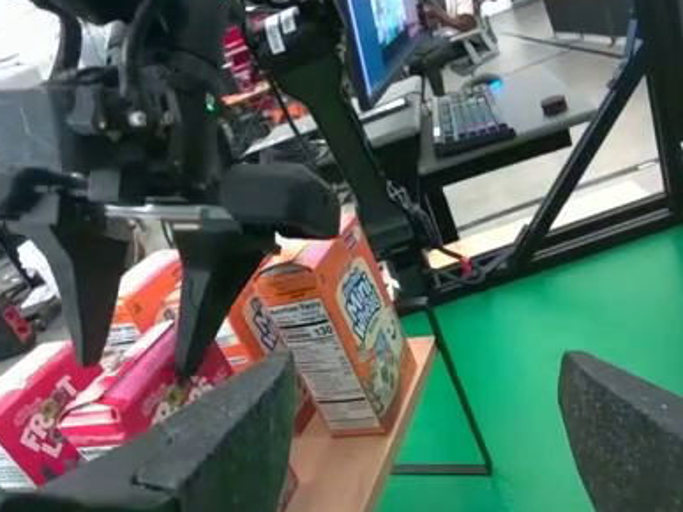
Along the camera's optical axis, how much farther is the spot at pixel (671, 313) than the spot at pixel (549, 504)? 0.135 metres
Which one is deeper in the image, the spot at pixel (523, 346) or the spot at pixel (78, 143)? the spot at pixel (523, 346)
does the spot at pixel (673, 138) sit further than 1 metre away from the lens no
distance from camera to the spot at pixel (521, 96)? 1.262 metres
The spot at pixel (258, 435) — depth? 0.082 metres
